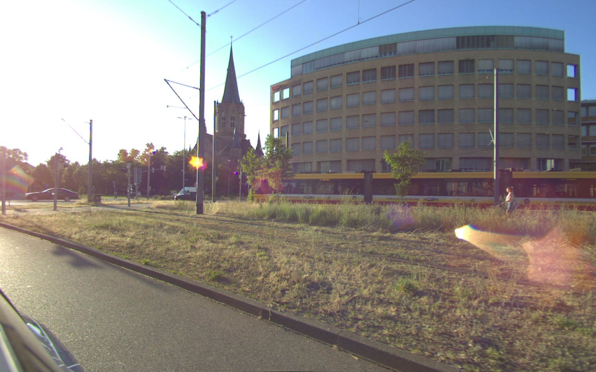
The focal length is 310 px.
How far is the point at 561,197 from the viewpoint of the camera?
2435 cm

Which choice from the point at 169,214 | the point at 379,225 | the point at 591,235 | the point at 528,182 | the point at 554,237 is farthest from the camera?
the point at 528,182

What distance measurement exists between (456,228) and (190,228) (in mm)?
8822

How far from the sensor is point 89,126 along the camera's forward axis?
88.8 ft

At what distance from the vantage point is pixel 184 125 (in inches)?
2194

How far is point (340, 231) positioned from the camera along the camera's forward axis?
10.5m

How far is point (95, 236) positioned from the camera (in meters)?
8.69

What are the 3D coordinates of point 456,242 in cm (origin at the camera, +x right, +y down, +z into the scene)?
(432, 147, 820)

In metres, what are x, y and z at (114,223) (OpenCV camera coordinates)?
(-6.28, 1.33, 10.86)

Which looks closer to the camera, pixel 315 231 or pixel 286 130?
pixel 315 231

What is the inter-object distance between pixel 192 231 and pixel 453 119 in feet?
150

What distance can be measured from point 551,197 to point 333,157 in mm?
30825

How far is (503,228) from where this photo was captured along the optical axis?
8.20 meters

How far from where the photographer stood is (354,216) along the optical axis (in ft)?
39.8

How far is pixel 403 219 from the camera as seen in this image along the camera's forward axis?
34.9 feet

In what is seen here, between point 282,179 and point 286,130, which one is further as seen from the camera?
point 286,130

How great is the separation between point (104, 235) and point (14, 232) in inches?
165

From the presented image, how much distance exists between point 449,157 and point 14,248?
4838 cm

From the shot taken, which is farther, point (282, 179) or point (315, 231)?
point (282, 179)

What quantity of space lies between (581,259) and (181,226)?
37.4 feet

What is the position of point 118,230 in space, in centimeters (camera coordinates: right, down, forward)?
(-566, 142, 1001)

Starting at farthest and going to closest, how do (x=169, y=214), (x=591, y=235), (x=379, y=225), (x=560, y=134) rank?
(x=560, y=134), (x=169, y=214), (x=379, y=225), (x=591, y=235)

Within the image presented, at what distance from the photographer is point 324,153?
52590 millimetres
